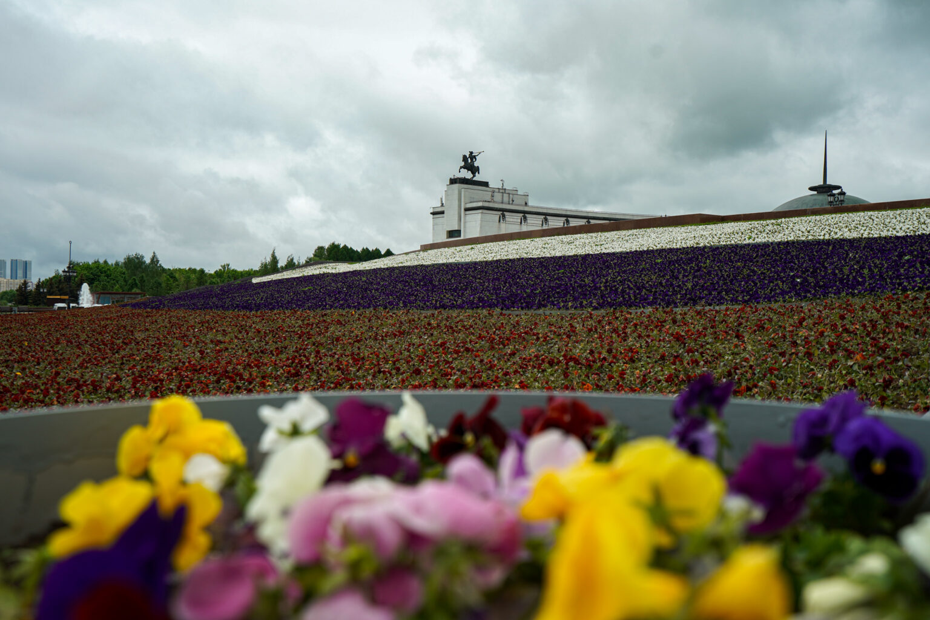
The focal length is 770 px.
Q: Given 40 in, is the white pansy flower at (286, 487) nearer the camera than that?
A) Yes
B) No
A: A
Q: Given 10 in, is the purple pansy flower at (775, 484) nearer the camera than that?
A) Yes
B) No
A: B
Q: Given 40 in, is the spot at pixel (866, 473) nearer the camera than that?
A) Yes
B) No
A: A
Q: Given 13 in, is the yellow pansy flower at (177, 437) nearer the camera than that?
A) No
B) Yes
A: A
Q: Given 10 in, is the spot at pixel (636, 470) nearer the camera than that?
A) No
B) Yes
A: A
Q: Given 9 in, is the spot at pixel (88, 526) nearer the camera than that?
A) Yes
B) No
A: B
